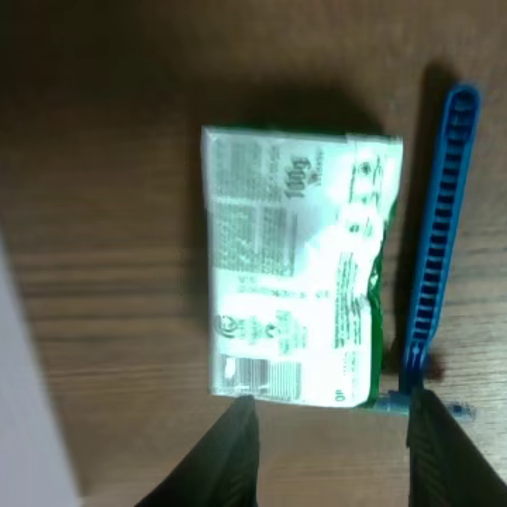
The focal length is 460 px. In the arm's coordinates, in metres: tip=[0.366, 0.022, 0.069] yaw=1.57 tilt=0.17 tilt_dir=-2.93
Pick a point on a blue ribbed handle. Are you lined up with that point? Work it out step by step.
Blue ribbed handle: pixel (462, 106)
Going straight down, the gripper lands at: (321, 329)
Gap right in the image ~ 0.042 m
Gap up in the image ~ 0.066 m
Image right, in the arm's axes = (cos(yaw), sin(yaw)) = (cos(1.57), sin(1.57)) = (0.001, 1.000)
Image up, in the arm's axes = (-sin(yaw), cos(yaw)) = (-1.000, 0.001)
Move = gap right * image right + gap up * image up = 0.042 * (0.001, 1.000) + 0.066 * (-1.000, 0.001) = (-0.066, 0.042) m
New position = tip + move = (0.366, 0.022) + (-0.066, 0.042) = (0.300, 0.064) m
Length of the move = sqrt((-0.066)**2 + 0.042**2) = 0.078 m
Lined up (within 0.02 m)? 0.078 >= 0.02, so no
